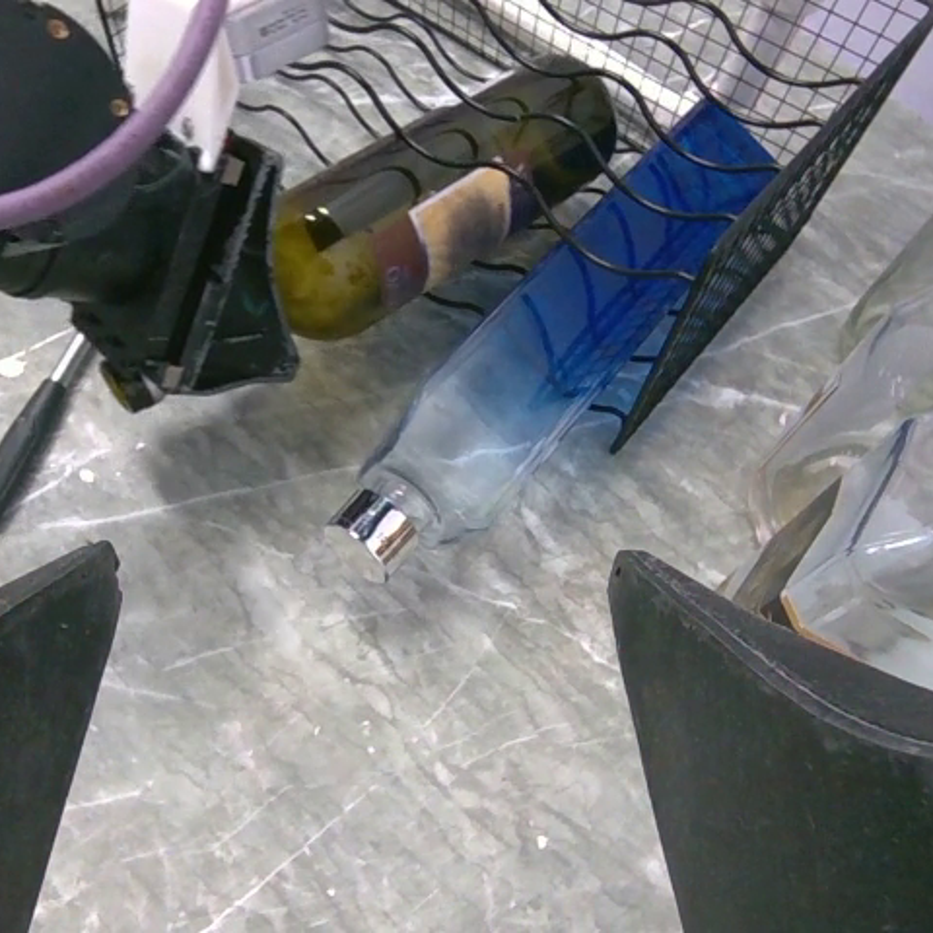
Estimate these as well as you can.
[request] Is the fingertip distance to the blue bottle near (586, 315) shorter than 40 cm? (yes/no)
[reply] Yes.
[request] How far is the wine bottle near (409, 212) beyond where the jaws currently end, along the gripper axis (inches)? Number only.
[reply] 10.1
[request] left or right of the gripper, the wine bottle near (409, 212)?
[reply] right
